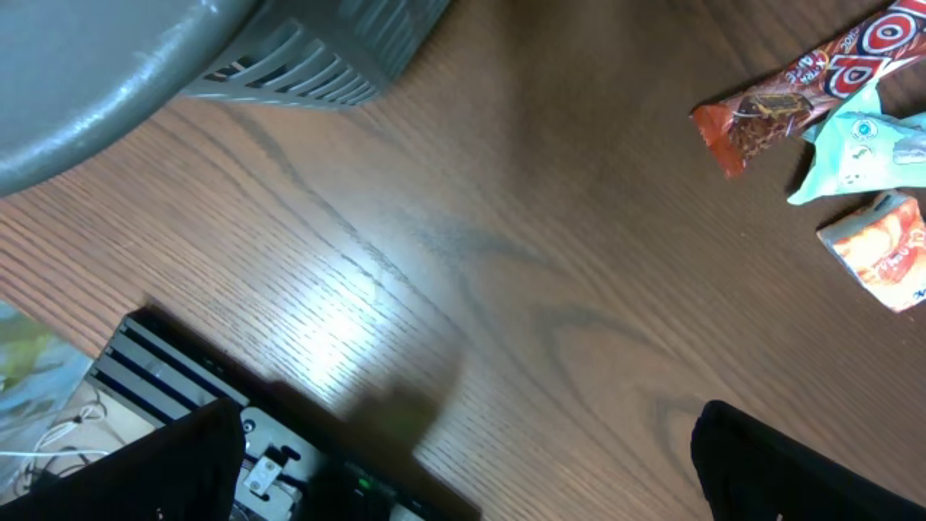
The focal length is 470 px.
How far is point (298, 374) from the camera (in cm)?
35.1
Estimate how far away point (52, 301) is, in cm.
34.4
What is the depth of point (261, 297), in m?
0.34
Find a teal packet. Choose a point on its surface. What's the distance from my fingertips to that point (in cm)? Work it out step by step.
Where the fingertips would meet: at (461, 427), depth ≈ 9.5 cm
Teal packet: at (870, 159), depth ≈ 28.3 cm
Forward = object depth − fingertip depth = 28.3 − 9.5 = 18.8 cm
Right of the fingertips ≈ 24.7 cm
Down from the fingertips ≈ -9.6 cm
Distance = √(forward² + right² + down²) = √(18.8² + 24.7² + (-9.6)²) = 32.5 cm
